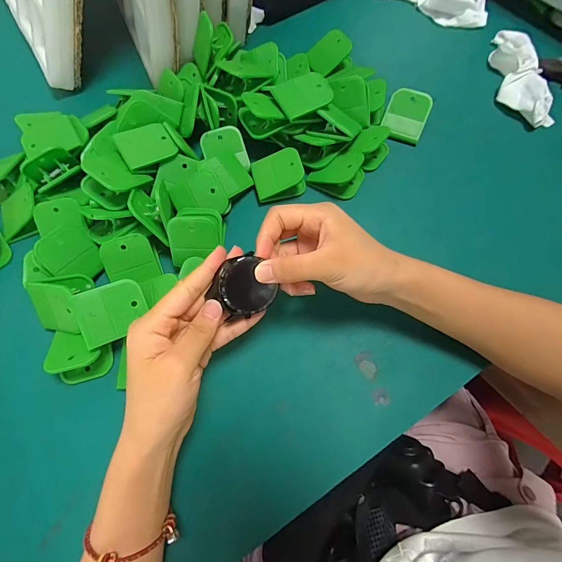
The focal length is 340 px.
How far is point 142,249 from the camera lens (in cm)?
32.0

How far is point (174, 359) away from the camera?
215 mm

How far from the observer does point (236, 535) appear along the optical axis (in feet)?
0.843

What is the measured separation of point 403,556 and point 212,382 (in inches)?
9.27

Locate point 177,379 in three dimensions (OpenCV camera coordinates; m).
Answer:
(-0.065, 0.061, 0.211)

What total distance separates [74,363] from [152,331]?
11.5cm

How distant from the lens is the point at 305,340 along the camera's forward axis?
1.033 ft

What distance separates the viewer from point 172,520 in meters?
0.238

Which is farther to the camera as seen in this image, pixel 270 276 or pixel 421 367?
pixel 421 367

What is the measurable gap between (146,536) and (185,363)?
0.368 ft

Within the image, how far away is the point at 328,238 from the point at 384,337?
4.71 inches

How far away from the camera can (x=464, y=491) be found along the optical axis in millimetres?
408

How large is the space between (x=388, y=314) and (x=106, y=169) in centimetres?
29.7

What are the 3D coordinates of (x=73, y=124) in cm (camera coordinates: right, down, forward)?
(-23.1, -17.4, 36.2)

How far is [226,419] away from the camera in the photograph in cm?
27.9

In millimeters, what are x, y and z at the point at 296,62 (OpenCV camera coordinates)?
(19, -270, 404)

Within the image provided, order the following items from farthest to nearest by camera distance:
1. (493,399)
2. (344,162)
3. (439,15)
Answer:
1. (493,399)
2. (439,15)
3. (344,162)

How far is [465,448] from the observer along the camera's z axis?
1.434 feet

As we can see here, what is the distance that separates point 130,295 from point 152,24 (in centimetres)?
29.8

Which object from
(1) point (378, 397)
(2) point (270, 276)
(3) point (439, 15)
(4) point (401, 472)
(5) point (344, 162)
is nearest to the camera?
(2) point (270, 276)

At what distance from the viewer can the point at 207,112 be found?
0.358 m

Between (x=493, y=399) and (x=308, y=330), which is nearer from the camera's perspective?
(x=308, y=330)

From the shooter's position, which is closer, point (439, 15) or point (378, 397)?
point (378, 397)
